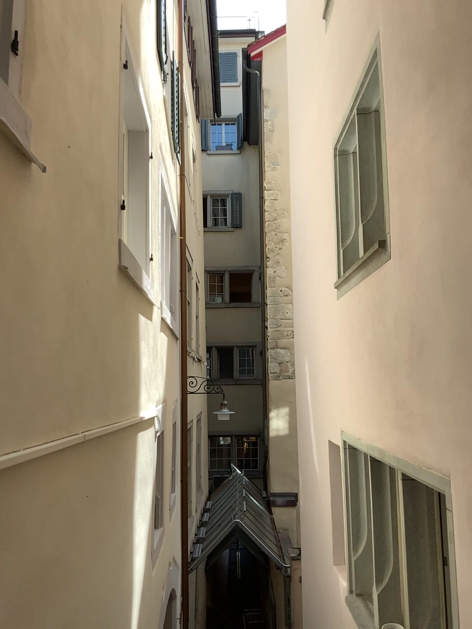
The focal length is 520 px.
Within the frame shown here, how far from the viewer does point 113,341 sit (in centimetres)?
290

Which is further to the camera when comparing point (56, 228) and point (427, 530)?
point (427, 530)

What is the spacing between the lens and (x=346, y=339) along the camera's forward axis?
4.37 metres

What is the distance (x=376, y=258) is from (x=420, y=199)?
2.91ft

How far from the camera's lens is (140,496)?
350 centimetres

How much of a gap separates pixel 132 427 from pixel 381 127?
8.04 ft

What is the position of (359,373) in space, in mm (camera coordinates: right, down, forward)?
(919, 458, 3947)

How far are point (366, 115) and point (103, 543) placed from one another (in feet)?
10.8

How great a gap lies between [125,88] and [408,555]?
3931 mm

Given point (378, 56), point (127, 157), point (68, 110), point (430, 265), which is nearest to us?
point (68, 110)

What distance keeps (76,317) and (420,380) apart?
1.68 m

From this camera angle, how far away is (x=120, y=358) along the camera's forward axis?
3.09 metres

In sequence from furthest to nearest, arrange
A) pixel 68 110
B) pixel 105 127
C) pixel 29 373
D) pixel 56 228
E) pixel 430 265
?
pixel 105 127 > pixel 430 265 > pixel 68 110 > pixel 56 228 > pixel 29 373

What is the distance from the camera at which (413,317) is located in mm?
2744

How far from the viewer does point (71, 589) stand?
2.07 meters

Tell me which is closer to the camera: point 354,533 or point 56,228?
point 56,228

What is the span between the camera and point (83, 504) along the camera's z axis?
226 cm

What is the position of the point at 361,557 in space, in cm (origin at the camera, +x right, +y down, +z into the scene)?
(103, 204, 435)

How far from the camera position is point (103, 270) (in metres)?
2.66

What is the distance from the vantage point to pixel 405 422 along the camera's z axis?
2.86 meters

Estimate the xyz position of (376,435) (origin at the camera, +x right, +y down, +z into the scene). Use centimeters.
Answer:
(92, 81, 347)

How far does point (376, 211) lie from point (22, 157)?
2.58m
